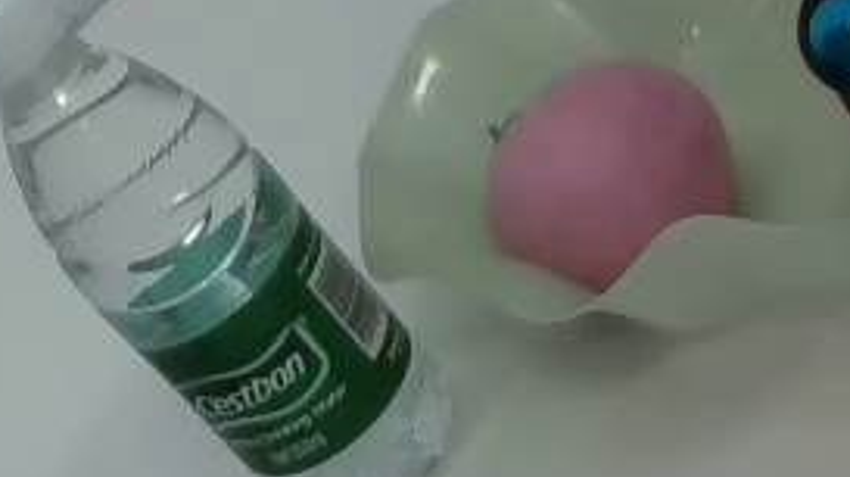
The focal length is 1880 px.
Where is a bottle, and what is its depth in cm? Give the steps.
Position in the image: (172, 222)
Edges: (111, 319), (269, 165)
Size in the image = sqrt((269 - 111)^2 + (319 - 165)^2) = 221 px
Actual size ≈ 5.7 cm
Depth = focal length * actual size / size in the image = 1880 * 5.7 / 221 = 48.5 cm
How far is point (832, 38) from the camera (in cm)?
34.3
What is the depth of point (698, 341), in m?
0.485
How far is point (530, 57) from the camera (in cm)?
57.9
